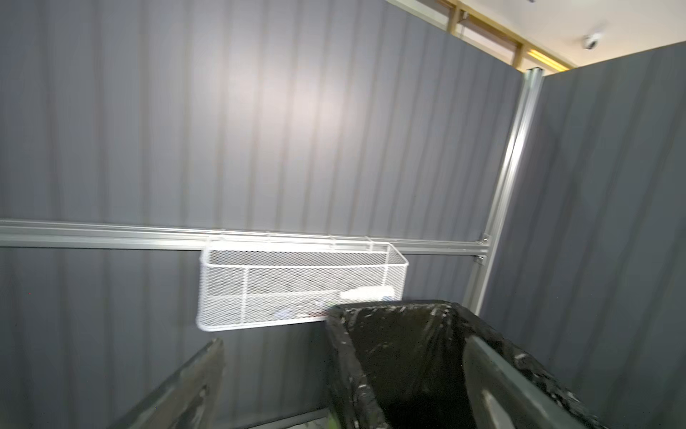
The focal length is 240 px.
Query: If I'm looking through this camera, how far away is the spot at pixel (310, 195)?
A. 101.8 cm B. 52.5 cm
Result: B
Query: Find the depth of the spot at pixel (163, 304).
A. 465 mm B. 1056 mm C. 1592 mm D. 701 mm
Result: A
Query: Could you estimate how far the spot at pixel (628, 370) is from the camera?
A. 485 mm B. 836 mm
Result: A
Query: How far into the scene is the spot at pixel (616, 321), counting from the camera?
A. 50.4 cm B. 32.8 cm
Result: A
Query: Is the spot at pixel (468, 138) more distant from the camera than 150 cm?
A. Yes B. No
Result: B
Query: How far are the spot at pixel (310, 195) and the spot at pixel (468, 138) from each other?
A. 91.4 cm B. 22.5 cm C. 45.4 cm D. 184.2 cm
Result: C
